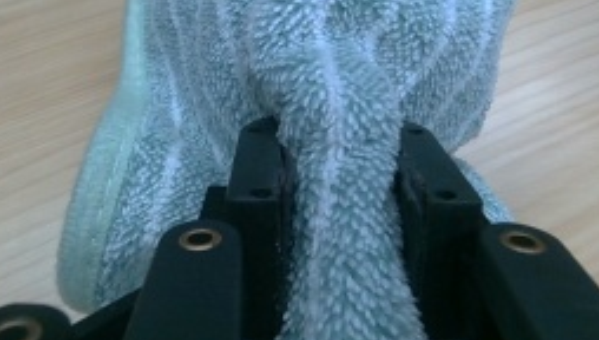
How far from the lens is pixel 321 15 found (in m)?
0.096

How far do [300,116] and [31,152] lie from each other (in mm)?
131

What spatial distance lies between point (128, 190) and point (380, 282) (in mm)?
56

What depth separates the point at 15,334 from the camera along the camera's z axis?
0.058 meters

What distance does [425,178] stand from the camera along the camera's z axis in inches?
3.20

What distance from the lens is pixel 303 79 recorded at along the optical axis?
92mm

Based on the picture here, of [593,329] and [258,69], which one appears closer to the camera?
[593,329]

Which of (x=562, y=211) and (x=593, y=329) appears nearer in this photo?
(x=593, y=329)

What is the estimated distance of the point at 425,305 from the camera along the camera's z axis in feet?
0.261

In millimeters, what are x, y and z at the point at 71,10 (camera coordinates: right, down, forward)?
(-98, -69, 212)

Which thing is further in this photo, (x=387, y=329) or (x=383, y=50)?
(x=383, y=50)

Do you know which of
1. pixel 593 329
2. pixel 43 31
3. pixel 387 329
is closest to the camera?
pixel 593 329

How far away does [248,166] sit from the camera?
85 mm

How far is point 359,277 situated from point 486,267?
19 mm

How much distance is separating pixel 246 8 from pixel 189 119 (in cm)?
3.1

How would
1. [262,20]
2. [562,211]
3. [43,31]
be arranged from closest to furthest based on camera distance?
[262,20] → [562,211] → [43,31]

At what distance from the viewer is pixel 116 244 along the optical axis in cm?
10.0

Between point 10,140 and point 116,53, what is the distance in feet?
0.169

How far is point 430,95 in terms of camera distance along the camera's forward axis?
0.108 m

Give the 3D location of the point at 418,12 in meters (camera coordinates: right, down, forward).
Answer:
(0.024, -0.031, 0.101)

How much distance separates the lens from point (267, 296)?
7.9cm

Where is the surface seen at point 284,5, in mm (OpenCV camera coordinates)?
(-3, -32, 97)
